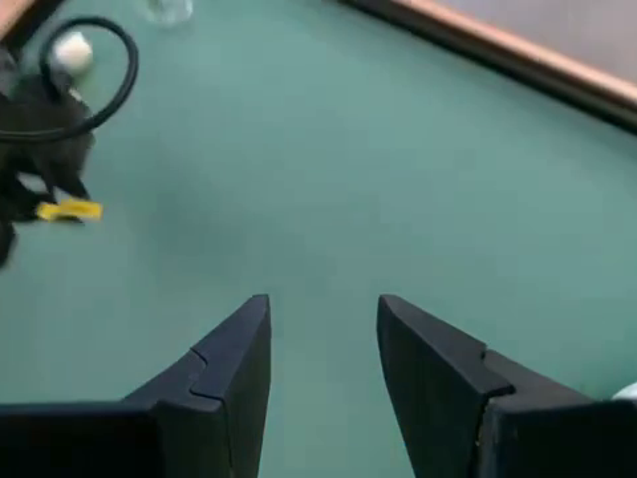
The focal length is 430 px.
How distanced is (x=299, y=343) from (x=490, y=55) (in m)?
0.321

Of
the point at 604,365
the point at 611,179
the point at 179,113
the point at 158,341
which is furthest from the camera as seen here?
the point at 179,113

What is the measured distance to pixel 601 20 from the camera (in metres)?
0.406

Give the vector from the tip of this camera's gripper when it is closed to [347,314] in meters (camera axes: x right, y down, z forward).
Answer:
(0.020, 0.047, 0.273)

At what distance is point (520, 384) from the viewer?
66mm

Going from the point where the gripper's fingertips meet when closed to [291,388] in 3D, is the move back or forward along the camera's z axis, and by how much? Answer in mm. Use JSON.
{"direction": "forward", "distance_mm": 264}

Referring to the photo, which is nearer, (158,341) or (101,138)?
(158,341)

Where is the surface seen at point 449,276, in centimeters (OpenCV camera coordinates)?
(11.0, 3.2, 37.3)

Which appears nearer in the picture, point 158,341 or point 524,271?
point 524,271

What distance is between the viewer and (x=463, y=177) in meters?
0.394

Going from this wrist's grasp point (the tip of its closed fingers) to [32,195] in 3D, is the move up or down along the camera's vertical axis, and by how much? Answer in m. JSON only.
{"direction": "up", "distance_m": 0.053}

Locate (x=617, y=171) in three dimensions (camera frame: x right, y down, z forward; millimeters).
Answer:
(244, -55, 367)

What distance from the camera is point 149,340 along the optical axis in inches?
16.43

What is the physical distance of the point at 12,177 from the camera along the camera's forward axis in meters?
0.304

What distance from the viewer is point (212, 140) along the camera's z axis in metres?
0.469

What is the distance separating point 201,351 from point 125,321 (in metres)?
0.404

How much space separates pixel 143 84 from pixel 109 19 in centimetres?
13.2

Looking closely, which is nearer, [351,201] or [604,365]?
[604,365]

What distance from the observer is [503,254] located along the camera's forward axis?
368 mm

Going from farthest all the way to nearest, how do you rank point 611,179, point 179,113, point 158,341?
point 179,113, point 158,341, point 611,179

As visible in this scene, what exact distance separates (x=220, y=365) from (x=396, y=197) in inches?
13.84

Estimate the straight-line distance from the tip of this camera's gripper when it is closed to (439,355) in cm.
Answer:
3.9

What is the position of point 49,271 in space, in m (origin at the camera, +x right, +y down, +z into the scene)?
(-0.305, 0.037, 0.469)

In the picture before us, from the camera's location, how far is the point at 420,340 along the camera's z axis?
0.267ft

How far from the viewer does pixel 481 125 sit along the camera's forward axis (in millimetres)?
404

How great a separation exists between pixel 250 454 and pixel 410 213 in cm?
34.0

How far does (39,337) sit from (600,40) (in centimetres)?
62.4
